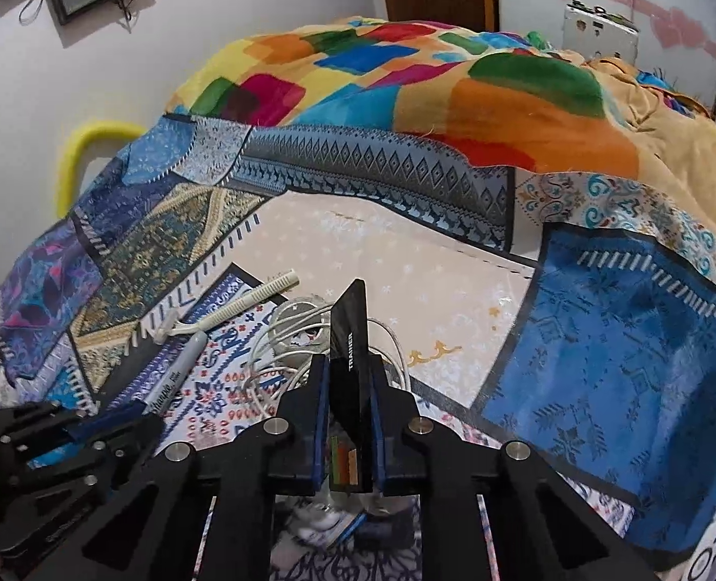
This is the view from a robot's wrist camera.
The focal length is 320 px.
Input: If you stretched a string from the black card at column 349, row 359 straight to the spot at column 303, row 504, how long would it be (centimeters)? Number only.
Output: 8.6
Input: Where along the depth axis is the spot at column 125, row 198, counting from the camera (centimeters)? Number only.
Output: 35.8
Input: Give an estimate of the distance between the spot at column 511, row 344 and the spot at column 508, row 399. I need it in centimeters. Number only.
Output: 3.2
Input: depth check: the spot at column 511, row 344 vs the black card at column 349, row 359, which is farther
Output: spot at column 511, row 344
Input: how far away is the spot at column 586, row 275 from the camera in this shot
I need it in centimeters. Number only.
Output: 20.3
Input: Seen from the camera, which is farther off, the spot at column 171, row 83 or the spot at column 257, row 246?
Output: spot at column 171, row 83
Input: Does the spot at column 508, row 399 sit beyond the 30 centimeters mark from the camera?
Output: no
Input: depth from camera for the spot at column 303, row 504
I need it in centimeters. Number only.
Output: 12.6
